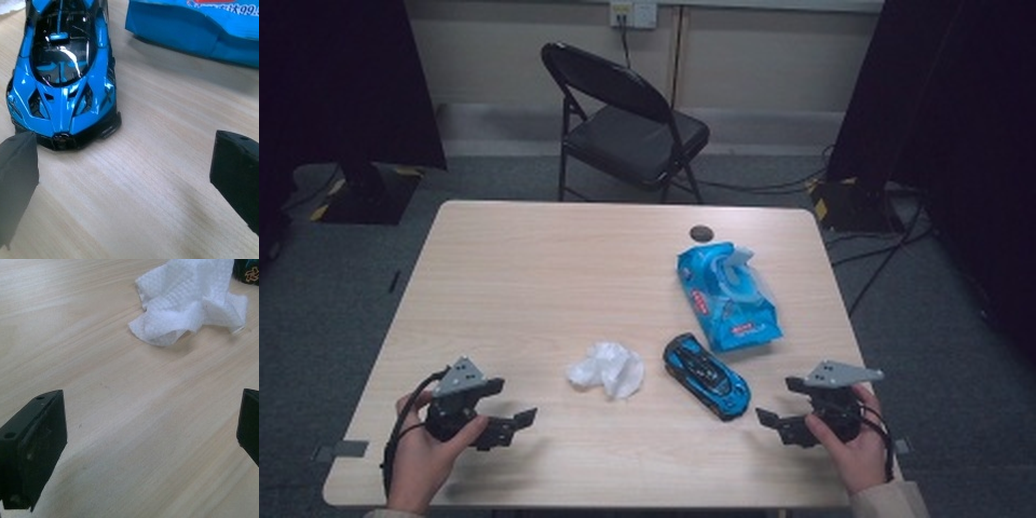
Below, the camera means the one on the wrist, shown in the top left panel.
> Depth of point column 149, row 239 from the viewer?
approx. 11.6 cm
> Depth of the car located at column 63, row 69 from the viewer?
approx. 14.3 cm
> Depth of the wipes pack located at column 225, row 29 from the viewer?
approx. 14.3 cm
